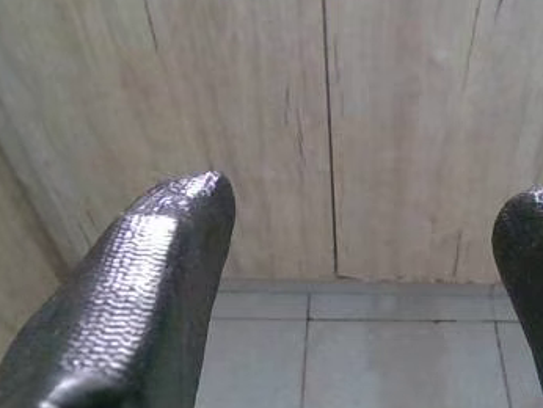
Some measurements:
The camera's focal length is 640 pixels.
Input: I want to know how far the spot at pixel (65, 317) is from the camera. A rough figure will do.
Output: 7 centimetres.
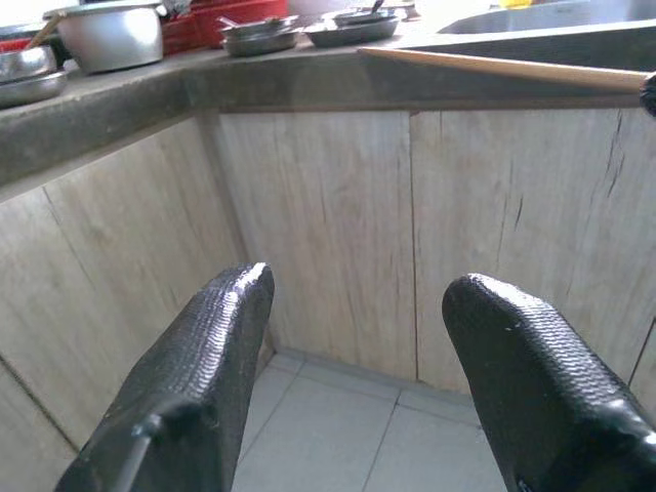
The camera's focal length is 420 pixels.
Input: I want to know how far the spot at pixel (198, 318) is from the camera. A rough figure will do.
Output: 7 centimetres.
